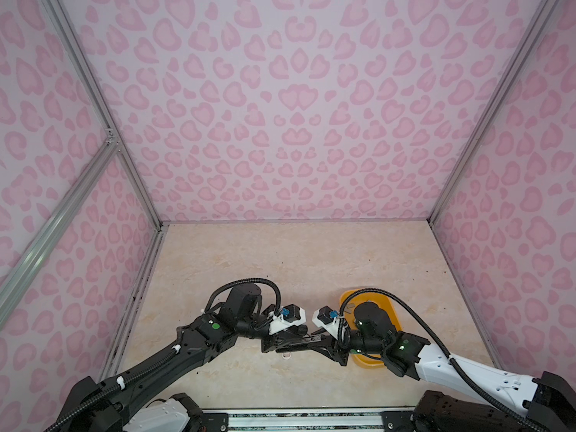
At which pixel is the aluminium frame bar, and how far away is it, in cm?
(46, 235), 66.0 cm
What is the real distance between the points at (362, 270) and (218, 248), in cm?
56.6
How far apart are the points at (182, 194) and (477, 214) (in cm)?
110.2
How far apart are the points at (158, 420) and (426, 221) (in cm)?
119.2
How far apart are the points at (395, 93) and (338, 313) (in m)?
0.695
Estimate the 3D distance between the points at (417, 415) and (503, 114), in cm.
89.6
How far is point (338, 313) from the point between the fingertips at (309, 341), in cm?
15.4
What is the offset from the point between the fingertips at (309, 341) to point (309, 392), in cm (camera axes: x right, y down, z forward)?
0.2, 15.6, 3.9
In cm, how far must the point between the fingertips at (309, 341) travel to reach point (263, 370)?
18.6
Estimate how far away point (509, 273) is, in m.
0.881
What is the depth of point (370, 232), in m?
1.201
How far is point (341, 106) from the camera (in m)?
0.913
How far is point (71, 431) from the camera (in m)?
0.423
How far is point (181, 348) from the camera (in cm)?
52.0
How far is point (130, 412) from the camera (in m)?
0.431
